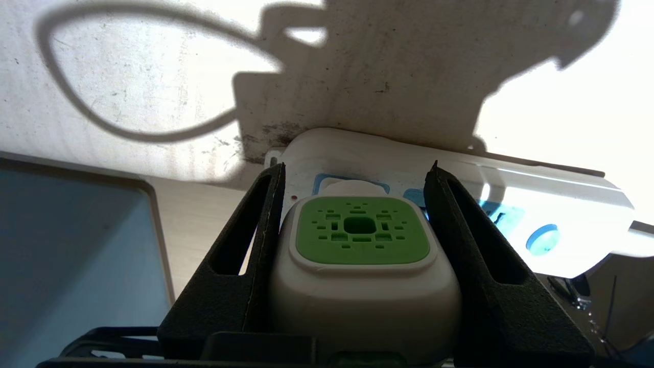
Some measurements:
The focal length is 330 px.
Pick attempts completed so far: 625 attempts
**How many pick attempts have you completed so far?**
625 attempts

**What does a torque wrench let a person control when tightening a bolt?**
The tightening torque applied.

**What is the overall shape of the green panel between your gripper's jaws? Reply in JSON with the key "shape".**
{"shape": "rounded rectangle"}

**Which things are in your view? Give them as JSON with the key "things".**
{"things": ["black gripper jaws", "white object with a green slotted top", "long white object with blue markings", "pale wall with shadows", "blue-grey panel"]}

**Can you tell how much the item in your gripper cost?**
No, the photo can't show that.

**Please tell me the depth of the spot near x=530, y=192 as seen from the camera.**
14.5 centimeters.

